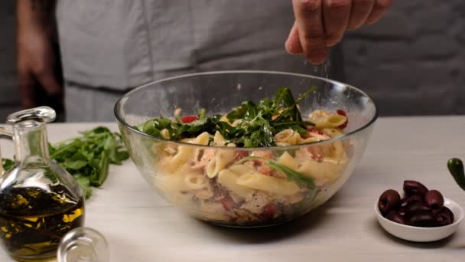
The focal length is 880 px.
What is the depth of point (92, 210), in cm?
92.3
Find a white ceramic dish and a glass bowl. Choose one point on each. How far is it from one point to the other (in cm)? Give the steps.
White ceramic dish: at (422, 230), depth ~ 81.9 cm
Glass bowl: at (232, 172), depth ~ 80.4 cm
Offset across the image ~ 18.6 cm
Depth offset = 81.9 - 80.4 = 1.5 cm
Straight-line distance = sqrt(offset across the image**2 + depth offset**2) = sqrt(18.6**2 + 1.5**2) = 18.7 cm
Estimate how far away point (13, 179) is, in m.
0.812
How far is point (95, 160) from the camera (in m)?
1.003
